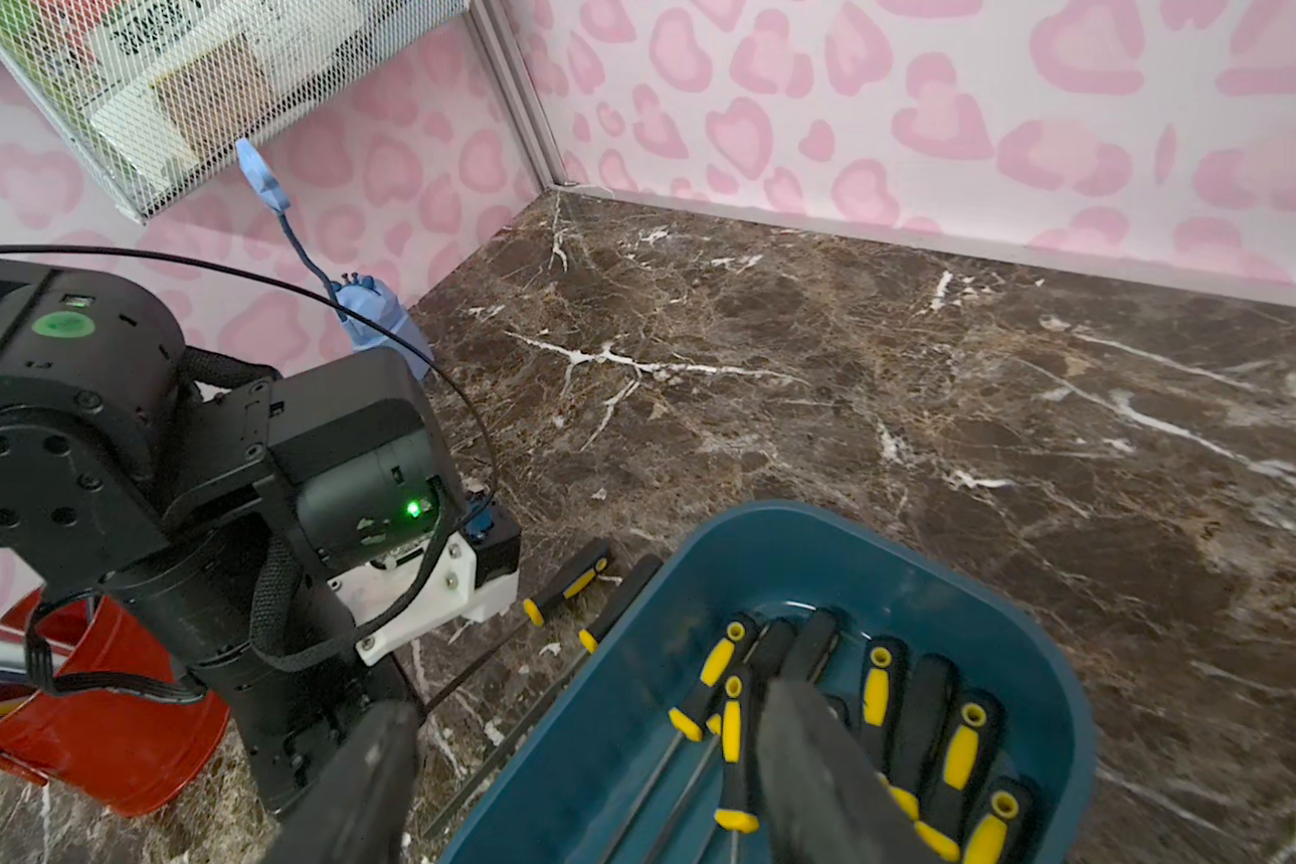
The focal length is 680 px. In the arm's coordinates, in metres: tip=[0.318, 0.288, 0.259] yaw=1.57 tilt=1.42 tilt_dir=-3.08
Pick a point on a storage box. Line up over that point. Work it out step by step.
Storage box: pixel (1064, 692)
Going straight down, the gripper lands: below the picture
Error right in the picture: about 0.110 m
Error up in the picture: about 0.080 m
Picture right, in the arm's axes = (cos(yaw), sin(yaw)) = (cos(1.57), sin(1.57)) = (0.001, 1.000)
Picture up, in the arm's axes = (-sin(yaw), cos(yaw)) = (-1.000, 0.001)
Move = error right * picture right + error up * picture up = 0.110 * (0.001, 1.000) + 0.080 * (-1.000, 0.001) = (-0.080, 0.110) m
Target = tip + move = (0.318, 0.288) + (-0.080, 0.110) = (0.238, 0.398) m
Length of the move = sqrt((-0.080)^2 + 0.110^2) = 0.136 m
Lined up to begin with (within 0.02 m)? 0.136 >= 0.02, so no
